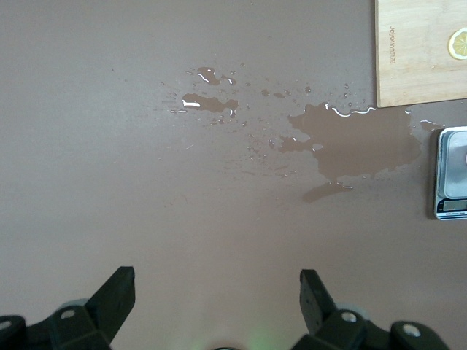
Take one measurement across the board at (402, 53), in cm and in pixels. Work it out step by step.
Physical size: about 14.3 cm
Opposite edges: (376, 53), (449, 53)
Apparent size = 449 - 376 = 73 px
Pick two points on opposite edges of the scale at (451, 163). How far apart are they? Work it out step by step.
Physical size: about 20.0 cm
Opposite edges: (450, 127), (450, 219)
Apparent size = 219 - 127 = 92 px
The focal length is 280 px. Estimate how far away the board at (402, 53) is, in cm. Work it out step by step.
Depth = focal length * physical size / apparent size = 280 * 14.3 / 73 = 54.8 cm
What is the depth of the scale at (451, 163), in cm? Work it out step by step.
Depth = focal length * physical size / apparent size = 280 * 20.0 / 92 = 60.9 cm
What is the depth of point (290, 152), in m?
0.615
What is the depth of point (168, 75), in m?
0.586
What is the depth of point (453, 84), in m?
0.572
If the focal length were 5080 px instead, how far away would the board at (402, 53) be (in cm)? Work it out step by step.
Depth = focal length * physical size / apparent size = 5080 * 14.3 / 73 = 995.1 cm
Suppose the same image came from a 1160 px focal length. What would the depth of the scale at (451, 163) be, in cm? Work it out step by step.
Depth = focal length * physical size / apparent size = 1160 * 20.0 / 92 = 252.2 cm
